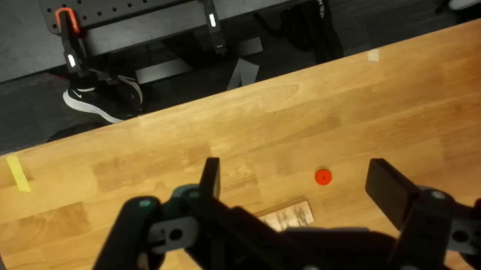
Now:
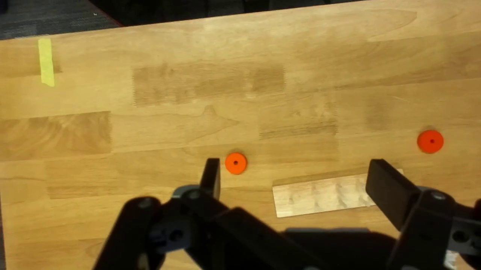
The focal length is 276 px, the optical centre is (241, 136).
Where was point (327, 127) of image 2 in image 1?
[250, 180]
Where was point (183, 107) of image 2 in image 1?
[139, 187]
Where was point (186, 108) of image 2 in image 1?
[141, 187]
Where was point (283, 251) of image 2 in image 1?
on the gripper
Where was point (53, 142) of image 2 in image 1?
[43, 233]
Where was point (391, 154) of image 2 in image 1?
[298, 191]
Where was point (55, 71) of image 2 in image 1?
[28, 179]
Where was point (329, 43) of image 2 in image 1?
[239, 119]
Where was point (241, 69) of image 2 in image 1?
[177, 150]
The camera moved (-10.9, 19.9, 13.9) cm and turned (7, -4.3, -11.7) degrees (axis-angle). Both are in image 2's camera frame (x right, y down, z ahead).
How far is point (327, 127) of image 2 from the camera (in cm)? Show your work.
In image 1: (250, 180)
Lens distortion: small
With the camera's turn undone = (250, 180) rotated by (-7, 4.3, 11.7) degrees = (258, 219)
Parallax in y = 219 - 127 = 92 px
Pixels from centre = 219 - 136 = 83 px
Depth = (focal length * move down - pixels from centre * move ahead) / parallax = (276 * 19.9 - 83 * 13.9) / 92 = (5492.4 - 1153.7) / 92 = 4338.7 / 92 = 47.2 cm
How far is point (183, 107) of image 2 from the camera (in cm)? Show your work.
In image 1: (139, 187)
Lens distortion: small
With the camera's turn undone = (139, 187) rotated by (-7, 4.3, 11.7) degrees = (148, 201)
Parallax in y = 201 - 107 = 94 px
Pixels from centre = 201 - 136 = 65 px
Depth = (focal length * move down - pixels from centre * move ahead) / parallax = (276 * 19.9 - 65 * 13.9) / 94 = (5492.4 - 903.5) / 94 = 4588.9 / 94 = 48.8 cm
